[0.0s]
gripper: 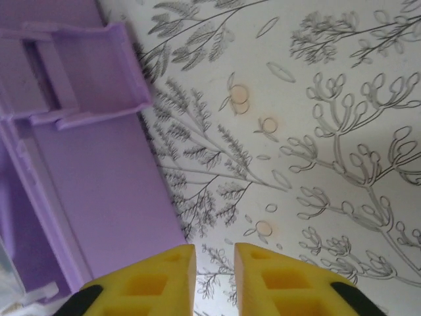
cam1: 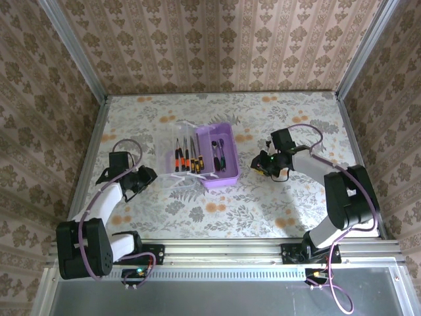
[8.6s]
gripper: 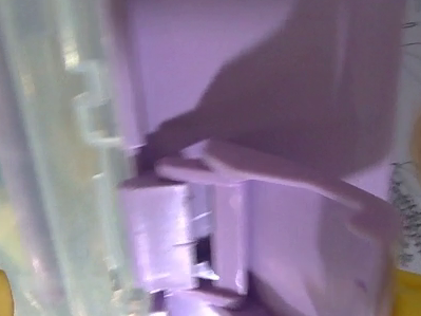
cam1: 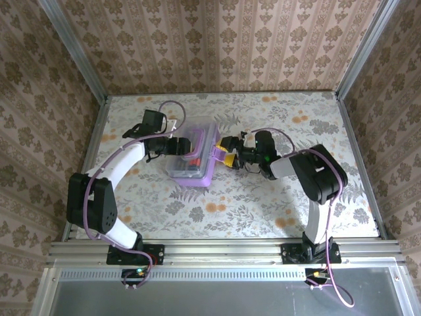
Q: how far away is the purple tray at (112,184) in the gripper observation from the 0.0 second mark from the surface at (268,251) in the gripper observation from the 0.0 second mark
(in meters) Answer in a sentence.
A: Between the surface at (268,251) in the gripper observation from the 0.0 second mark and the purple tray at (112,184) in the gripper observation from the 0.0 second mark, the distance is 0.091 metres.
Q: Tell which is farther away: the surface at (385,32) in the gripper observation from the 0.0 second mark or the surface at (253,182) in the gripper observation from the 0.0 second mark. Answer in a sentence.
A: Of the surface at (385,32) in the gripper observation from the 0.0 second mark and the surface at (253,182) in the gripper observation from the 0.0 second mark, the one with the larger depth is the surface at (253,182) in the gripper observation from the 0.0 second mark.
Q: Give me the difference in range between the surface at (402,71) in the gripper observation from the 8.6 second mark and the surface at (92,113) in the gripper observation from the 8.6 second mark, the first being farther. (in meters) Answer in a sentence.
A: The range offset of the surface at (402,71) in the gripper observation from the 8.6 second mark beyond the surface at (92,113) in the gripper observation from the 8.6 second mark is 0.056 metres.
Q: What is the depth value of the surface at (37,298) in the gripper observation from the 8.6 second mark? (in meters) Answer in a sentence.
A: The camera is separated from the surface at (37,298) in the gripper observation from the 8.6 second mark by 0.131 metres.
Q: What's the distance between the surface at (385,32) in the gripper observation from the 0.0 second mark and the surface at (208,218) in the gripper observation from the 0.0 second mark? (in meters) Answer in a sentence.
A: The vector from the surface at (385,32) in the gripper observation from the 0.0 second mark to the surface at (208,218) in the gripper observation from the 0.0 second mark has a length of 0.122 metres.
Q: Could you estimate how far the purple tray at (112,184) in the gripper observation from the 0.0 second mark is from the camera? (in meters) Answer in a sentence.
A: The distance from the camera to the purple tray at (112,184) in the gripper observation from the 0.0 second mark is 0.137 metres.
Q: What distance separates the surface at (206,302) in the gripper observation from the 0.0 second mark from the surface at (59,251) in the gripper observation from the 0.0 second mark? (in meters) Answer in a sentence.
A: Taking depth into account, the surface at (206,302) in the gripper observation from the 0.0 second mark and the surface at (59,251) in the gripper observation from the 0.0 second mark are 0.114 metres apart.
